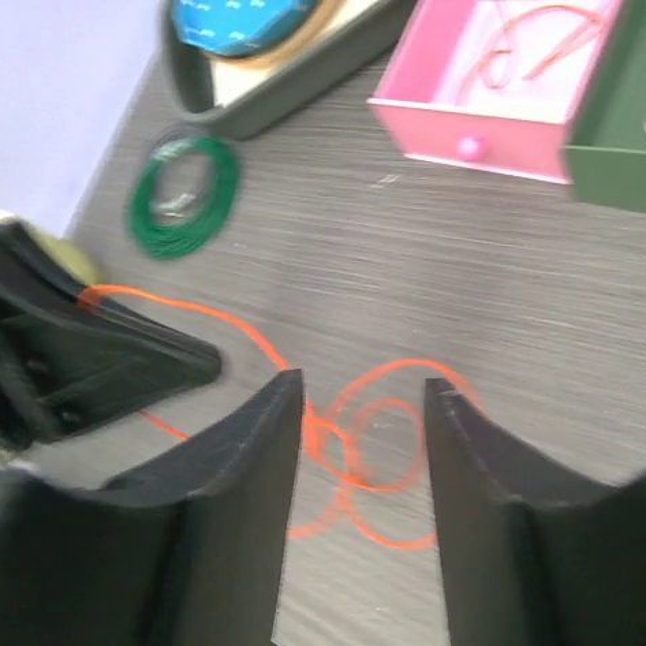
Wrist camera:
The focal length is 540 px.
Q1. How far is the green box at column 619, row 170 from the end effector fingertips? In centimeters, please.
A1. 26.5 cm.

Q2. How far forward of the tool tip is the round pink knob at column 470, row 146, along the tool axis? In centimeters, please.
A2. 27.0 cm.

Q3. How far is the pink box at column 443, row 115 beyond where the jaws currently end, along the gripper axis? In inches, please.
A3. 10.9 in.

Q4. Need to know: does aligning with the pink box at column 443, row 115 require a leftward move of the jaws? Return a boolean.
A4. False

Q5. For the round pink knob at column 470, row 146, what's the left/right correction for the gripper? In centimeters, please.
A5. 7.4 cm to the right.

